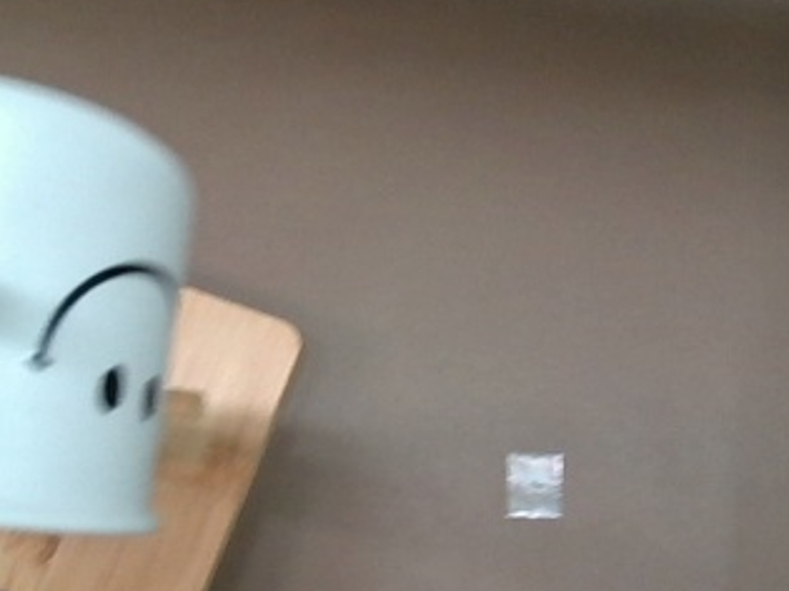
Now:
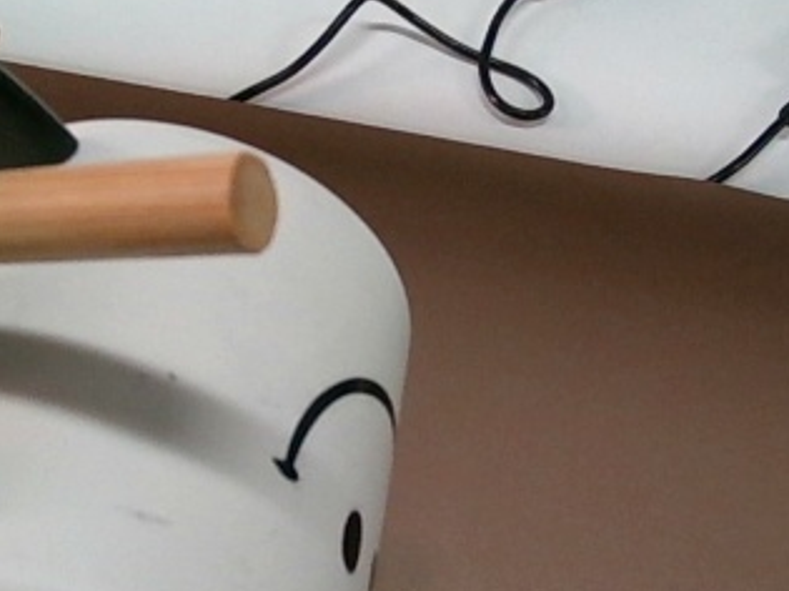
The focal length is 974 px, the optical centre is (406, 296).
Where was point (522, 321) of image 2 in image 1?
[455, 122]
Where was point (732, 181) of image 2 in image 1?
out of view
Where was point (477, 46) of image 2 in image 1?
out of view
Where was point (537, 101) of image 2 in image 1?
out of view
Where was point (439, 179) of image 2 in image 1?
out of view
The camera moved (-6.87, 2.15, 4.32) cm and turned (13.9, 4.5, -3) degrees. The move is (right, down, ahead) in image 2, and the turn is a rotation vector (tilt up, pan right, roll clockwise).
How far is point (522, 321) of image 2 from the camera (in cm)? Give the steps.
Same point in image 1: (455, 122)
Lens distortion: small
Without the rotation = (455, 122) rotated by (-13.9, -4.5, 3) degrees = (381, 361)
Disparity in x = 381 - 522 = -141 px
Pixels from centre = 381 - 406 = -25 px
Depth = (focal length · move right - pixels from centre · move ahead) / disparity = (974 · (-6.87) - (-25) · 4.32) / (-141) = (-6691.38 - (-108)) / (-141) = -6583.38 / (-141) = 46.7 cm
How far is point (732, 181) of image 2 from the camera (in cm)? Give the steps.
Same point in image 1: out of view, so can't triangulate
Estimated depth ≈ 53.3 cm
